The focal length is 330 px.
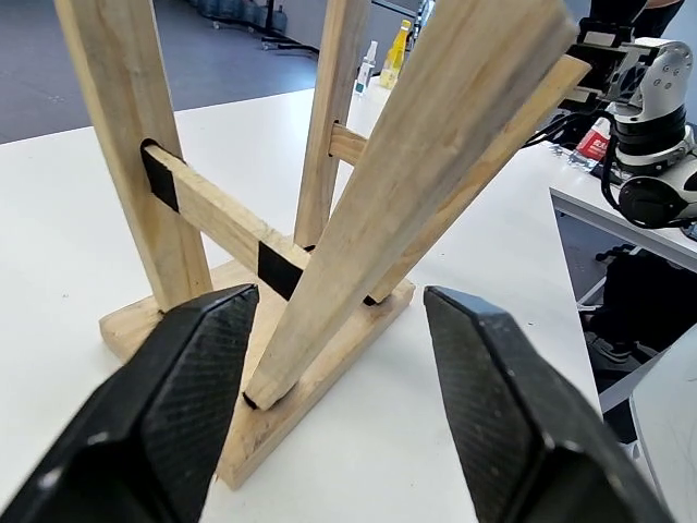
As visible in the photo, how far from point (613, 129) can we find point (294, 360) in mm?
436

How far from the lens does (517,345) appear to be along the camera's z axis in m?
0.063

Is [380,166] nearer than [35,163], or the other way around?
[380,166]

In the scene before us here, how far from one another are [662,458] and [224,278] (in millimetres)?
361

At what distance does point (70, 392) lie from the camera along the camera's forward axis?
200 millimetres

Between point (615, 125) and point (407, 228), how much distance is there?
419 millimetres

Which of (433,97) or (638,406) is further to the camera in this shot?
(638,406)

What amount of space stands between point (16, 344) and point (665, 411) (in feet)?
1.541

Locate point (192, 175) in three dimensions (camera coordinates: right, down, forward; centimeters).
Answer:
(-6.6, -4.3, 14.0)

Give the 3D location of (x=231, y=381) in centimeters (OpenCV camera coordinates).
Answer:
(-2.9, 2.6, 8.3)

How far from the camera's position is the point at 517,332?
66 mm

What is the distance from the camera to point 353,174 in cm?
8.7

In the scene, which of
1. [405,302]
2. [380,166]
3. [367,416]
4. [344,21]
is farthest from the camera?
[405,302]

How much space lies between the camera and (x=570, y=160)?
1.128 metres

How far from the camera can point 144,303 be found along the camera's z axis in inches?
9.06

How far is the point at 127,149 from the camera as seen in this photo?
0.146 m

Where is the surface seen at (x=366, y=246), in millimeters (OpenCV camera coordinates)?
(5, -9, 95)

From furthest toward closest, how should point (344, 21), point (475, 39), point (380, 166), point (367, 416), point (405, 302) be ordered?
point (405, 302)
point (367, 416)
point (344, 21)
point (380, 166)
point (475, 39)

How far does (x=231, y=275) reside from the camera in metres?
0.266

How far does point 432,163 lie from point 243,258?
93mm

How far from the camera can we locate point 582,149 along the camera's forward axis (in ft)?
3.443

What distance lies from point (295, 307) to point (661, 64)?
0.409m
